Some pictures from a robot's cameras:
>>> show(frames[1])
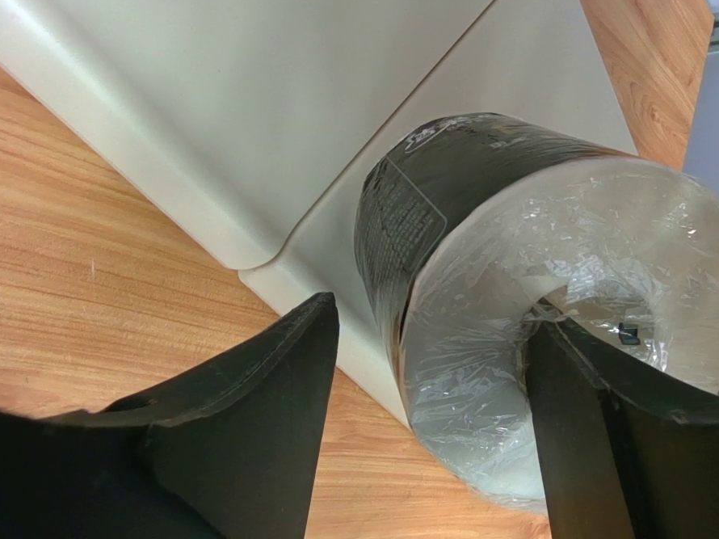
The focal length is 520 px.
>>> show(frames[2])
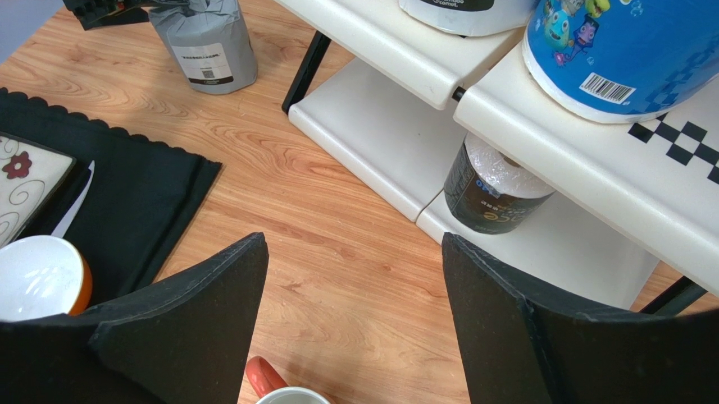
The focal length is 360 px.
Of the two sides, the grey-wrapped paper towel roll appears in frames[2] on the right.
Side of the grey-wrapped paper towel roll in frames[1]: right.
